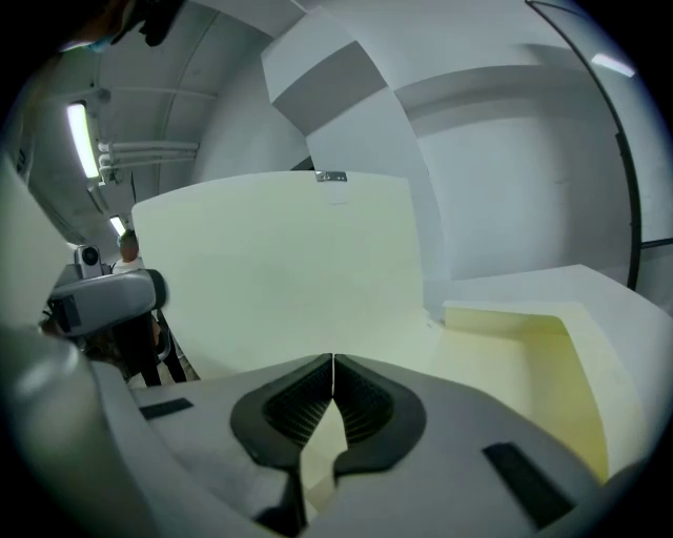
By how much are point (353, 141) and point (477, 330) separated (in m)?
0.656

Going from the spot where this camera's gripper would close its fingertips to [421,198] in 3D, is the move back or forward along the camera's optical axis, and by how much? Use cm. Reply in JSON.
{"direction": "forward", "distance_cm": 32.4}

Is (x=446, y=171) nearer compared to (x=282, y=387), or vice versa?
(x=282, y=387)

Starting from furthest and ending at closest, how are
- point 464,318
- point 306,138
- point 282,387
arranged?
point 306,138 → point 464,318 → point 282,387

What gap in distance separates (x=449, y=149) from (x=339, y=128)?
0.432 meters

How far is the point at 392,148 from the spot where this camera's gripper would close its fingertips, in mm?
586

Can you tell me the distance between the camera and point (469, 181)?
44.3 cm

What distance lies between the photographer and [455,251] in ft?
1.800

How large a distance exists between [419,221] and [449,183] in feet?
0.828

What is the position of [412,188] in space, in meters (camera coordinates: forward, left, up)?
(0.434, -0.238, 0.266)

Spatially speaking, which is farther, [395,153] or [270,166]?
[270,166]

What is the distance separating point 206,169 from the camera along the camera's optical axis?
4.110 feet

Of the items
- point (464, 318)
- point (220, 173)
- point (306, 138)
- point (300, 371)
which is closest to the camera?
point (300, 371)

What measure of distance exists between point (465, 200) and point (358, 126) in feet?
1.578

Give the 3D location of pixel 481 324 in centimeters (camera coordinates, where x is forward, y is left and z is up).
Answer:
(20.1, -23.7, -8.3)

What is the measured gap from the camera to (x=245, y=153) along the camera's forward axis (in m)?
0.869

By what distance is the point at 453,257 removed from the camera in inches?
22.04

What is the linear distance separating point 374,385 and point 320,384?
4.0 cm

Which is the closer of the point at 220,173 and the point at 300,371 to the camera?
the point at 300,371

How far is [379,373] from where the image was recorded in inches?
3.05

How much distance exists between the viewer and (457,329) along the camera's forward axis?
0.241 meters

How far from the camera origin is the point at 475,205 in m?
0.459

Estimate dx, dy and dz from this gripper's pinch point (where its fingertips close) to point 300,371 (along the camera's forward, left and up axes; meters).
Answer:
(-0.024, 0.014, -0.004)

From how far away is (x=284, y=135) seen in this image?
67.6 cm

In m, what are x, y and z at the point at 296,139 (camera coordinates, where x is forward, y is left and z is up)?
(0.653, 0.207, 0.685)

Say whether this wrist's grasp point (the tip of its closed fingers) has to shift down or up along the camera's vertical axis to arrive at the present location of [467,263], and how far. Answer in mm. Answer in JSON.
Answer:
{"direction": "up", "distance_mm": 95}

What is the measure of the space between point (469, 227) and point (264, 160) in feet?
3.684
